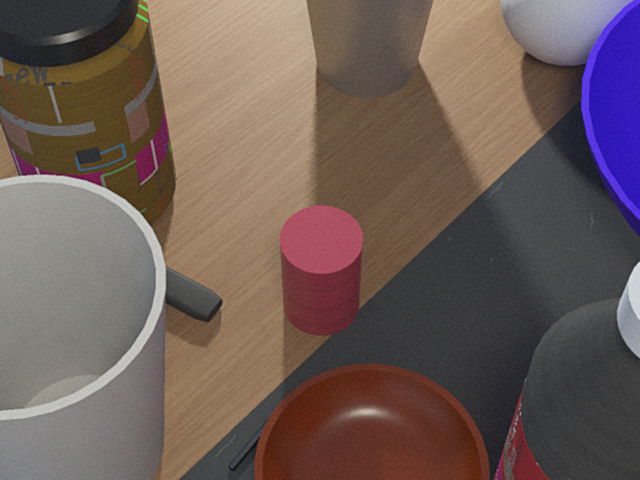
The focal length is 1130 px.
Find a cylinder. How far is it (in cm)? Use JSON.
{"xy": [321, 269], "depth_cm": 43.7}
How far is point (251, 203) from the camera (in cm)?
51.6
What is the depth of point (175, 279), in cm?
48.4
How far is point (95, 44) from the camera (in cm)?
40.7
